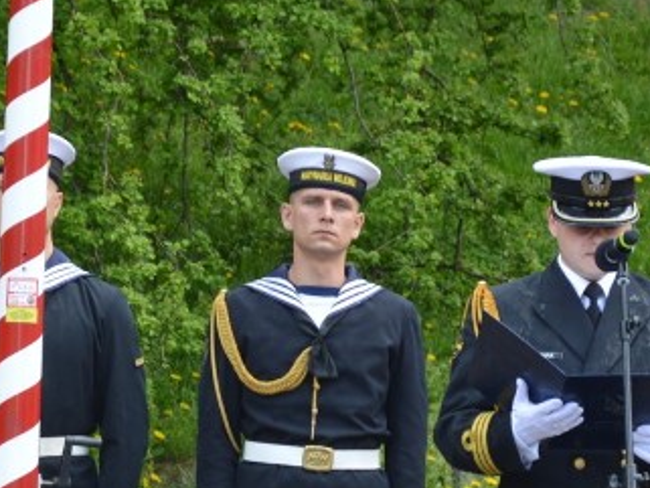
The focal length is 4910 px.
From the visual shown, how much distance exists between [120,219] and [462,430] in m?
7.24

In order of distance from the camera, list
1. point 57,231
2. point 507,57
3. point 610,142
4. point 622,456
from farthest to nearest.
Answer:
point 610,142 → point 507,57 → point 57,231 → point 622,456

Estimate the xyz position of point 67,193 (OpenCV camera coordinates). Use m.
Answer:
(-1.13, -0.22, 21.59)

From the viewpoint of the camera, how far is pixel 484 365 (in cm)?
1374

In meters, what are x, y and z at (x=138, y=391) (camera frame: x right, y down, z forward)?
(-0.55, 0.44, 14.52)

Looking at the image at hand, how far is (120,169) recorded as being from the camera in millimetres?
22537

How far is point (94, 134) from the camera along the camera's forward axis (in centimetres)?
2178

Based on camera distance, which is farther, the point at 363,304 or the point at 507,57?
the point at 507,57

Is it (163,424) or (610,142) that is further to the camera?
(610,142)

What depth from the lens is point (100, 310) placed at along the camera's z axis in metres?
14.6

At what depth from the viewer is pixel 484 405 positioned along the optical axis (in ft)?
46.0

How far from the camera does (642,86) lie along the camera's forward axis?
3384 centimetres

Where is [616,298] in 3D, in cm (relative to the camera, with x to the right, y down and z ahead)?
(83, 16, 1406)

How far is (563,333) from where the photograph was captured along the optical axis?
14.1 m

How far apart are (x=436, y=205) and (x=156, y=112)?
4.48ft

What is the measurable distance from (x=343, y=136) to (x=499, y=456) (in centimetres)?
1386

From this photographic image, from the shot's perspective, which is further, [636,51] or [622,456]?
[636,51]

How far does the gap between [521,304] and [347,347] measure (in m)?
0.63

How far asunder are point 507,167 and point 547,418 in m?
18.1

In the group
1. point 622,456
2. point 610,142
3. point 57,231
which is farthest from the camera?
point 610,142

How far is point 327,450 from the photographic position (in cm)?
1444

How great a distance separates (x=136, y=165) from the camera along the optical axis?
23.3 m

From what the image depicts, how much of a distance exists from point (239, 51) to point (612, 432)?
10010 mm
